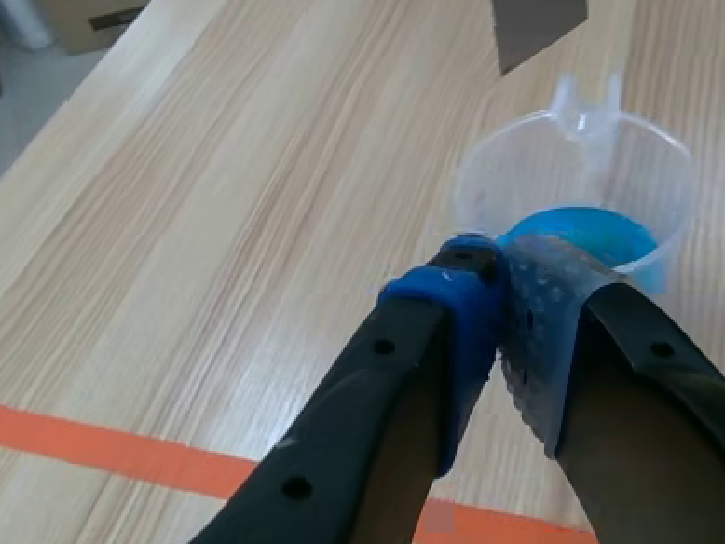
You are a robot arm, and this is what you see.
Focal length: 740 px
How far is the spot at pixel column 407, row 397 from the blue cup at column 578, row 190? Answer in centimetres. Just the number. 27.5
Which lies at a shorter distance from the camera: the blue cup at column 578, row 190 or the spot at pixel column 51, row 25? blue cup at column 578, row 190
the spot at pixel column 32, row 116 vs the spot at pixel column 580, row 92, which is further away spot at pixel column 32, row 116
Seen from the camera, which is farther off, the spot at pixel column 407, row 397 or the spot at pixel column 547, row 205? spot at pixel column 547, row 205
